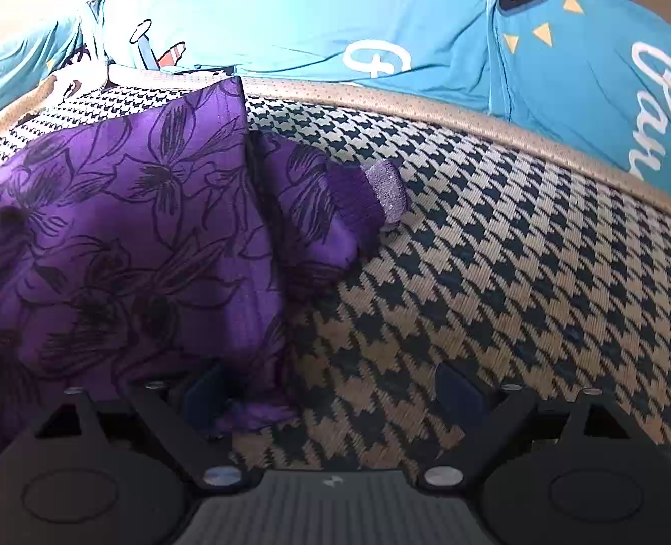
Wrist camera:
Tell me the distance from the viewpoint to the surface at 157,189.
About 20.9 cm.
Estimate the real-world distance between the surface at 546,77 and the surface at 633,406.
About 27.3 cm.
Distance from camera to the surface at 154,235: does it exceed 46 cm? Yes or no?
No.
Of the surface at 633,406 and the surface at 514,138, which sits deeper in the scene?
The surface at 514,138.
How far away does the surface at 463,87 sit from the point where this was shot?
About 30.7 cm.
Depth estimate for the surface at 546,77, please.
About 26.1 cm.
What's the distance to the surface at 352,273 from the camera position?
About 20.2 cm.
If you measured straight from the surface at 352,273 to the surface at 514,138 with a ruler, what would you get?
About 20.5 cm.
